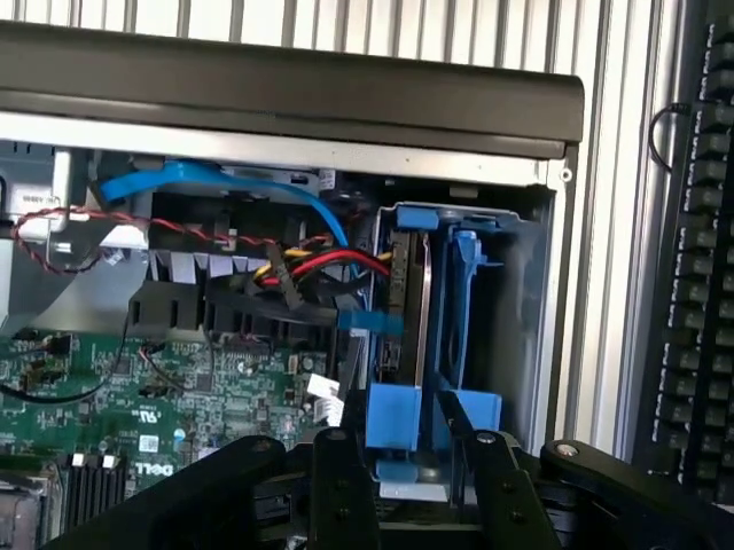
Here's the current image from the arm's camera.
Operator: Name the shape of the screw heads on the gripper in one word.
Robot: Round
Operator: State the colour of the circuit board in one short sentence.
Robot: The circuit board is green.
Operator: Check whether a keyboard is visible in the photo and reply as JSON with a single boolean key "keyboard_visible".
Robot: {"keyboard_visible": true}
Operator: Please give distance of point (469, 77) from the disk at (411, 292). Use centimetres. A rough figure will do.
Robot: 9
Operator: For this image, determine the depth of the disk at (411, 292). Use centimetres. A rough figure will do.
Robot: 19
